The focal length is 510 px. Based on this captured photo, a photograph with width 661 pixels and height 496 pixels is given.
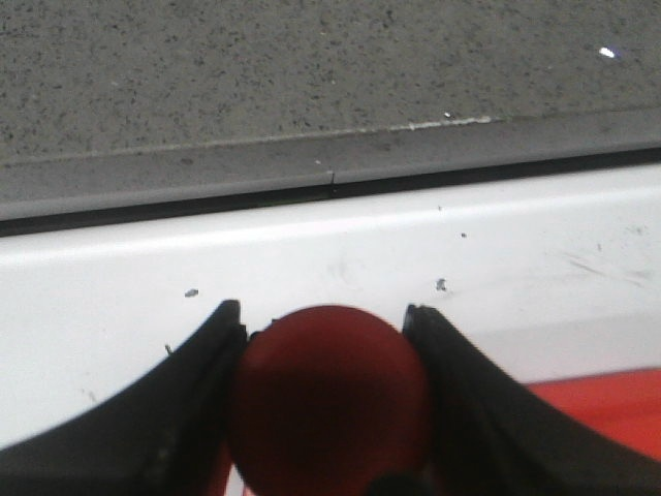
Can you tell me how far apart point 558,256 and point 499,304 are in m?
0.050

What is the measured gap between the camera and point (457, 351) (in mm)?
97

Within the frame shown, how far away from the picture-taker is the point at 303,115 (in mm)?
228

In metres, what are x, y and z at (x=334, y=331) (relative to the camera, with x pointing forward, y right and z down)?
(0.100, 0.001, 0.021)

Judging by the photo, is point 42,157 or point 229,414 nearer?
point 229,414

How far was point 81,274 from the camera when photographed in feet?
0.972

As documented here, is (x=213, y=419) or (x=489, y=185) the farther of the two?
(x=489, y=185)

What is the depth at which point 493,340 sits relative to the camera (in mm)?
290

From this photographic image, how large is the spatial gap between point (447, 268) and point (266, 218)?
0.114 metres

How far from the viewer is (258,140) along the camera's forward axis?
0.733 ft

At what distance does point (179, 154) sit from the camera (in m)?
0.224

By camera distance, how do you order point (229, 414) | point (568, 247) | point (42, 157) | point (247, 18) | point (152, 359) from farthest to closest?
point (568, 247)
point (152, 359)
point (247, 18)
point (42, 157)
point (229, 414)

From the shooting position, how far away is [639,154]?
33.8 centimetres

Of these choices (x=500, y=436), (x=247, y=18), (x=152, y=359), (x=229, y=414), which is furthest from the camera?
(x=152, y=359)

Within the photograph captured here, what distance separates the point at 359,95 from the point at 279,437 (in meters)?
0.172

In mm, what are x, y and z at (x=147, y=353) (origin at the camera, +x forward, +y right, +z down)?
(282, -102, 71)

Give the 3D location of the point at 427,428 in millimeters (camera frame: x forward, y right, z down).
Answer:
(96, 18, 38)

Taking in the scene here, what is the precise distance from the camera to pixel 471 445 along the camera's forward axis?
0.081m

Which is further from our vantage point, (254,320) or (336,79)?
(254,320)

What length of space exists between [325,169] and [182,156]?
0.232 feet

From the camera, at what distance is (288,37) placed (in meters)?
0.241

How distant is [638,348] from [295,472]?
269mm
